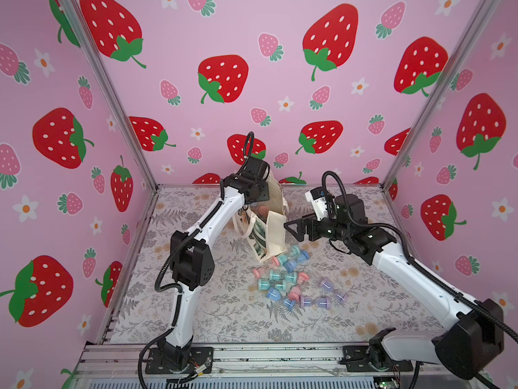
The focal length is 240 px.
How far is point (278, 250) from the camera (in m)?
0.994
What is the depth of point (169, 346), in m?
0.644
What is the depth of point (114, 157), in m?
0.987
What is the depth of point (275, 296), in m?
0.858
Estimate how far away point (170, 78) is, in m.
0.886
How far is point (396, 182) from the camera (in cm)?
119.9
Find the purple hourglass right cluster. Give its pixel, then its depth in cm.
(327, 285), 88.2 cm
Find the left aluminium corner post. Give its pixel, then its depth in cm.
(97, 61), 79.9 cm
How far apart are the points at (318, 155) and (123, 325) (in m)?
1.031
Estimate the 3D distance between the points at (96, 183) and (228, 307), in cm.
62.7
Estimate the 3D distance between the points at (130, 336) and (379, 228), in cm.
83.1
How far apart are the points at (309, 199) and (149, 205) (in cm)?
86.4
